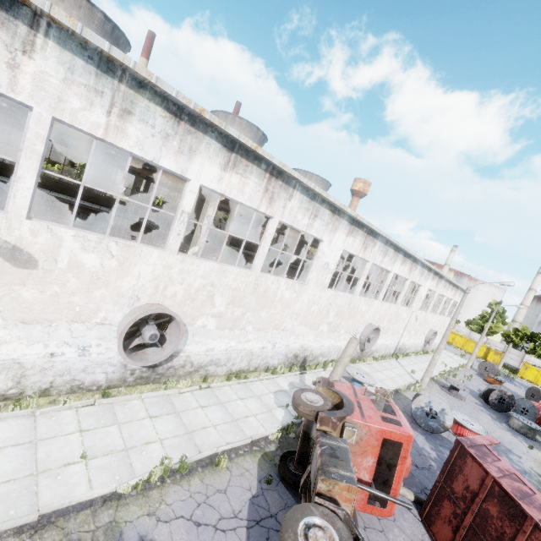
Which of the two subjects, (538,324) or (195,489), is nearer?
(195,489)

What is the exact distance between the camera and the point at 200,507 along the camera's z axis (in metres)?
7.03

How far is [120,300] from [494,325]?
6809 centimetres

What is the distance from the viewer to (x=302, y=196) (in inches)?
499

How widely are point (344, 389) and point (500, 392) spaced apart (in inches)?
896

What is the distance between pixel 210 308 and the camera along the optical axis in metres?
11.5

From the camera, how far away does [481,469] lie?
314 inches

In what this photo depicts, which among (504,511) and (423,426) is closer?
(504,511)

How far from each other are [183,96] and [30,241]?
18.7 ft

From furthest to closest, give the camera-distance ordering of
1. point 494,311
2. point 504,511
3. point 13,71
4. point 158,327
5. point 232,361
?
1. point 494,311
2. point 158,327
3. point 232,361
4. point 504,511
5. point 13,71

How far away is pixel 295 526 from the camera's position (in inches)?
187

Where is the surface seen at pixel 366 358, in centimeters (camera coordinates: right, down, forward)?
(834, 767, 2350)

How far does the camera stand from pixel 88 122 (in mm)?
7000

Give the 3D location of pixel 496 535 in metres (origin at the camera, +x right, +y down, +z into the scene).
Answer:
(5.91, 6.93, 7.07)

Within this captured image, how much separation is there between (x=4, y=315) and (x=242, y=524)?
27.3ft

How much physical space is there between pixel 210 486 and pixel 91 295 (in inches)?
260

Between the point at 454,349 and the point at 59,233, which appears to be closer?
the point at 59,233

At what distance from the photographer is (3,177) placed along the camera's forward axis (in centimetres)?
1850

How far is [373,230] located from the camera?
1750 centimetres

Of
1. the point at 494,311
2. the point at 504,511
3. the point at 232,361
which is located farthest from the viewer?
the point at 494,311

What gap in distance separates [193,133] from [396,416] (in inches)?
441

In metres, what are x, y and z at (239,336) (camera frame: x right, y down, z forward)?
(-1.49, 3.17, 13.10)

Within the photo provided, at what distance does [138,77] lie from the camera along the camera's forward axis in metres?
7.28
